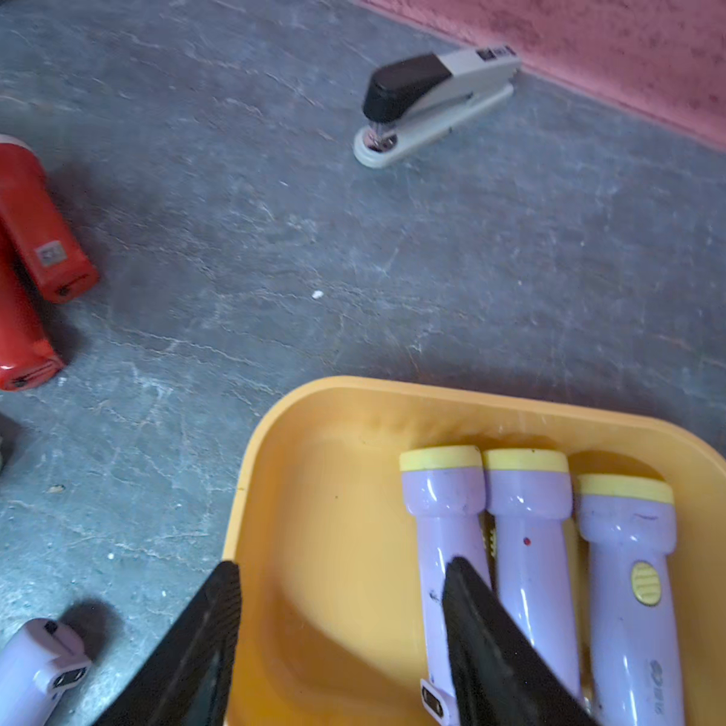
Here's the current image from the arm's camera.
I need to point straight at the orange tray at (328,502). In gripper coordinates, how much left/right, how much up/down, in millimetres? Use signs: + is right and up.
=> -6, -97
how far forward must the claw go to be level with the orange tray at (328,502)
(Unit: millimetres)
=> 122
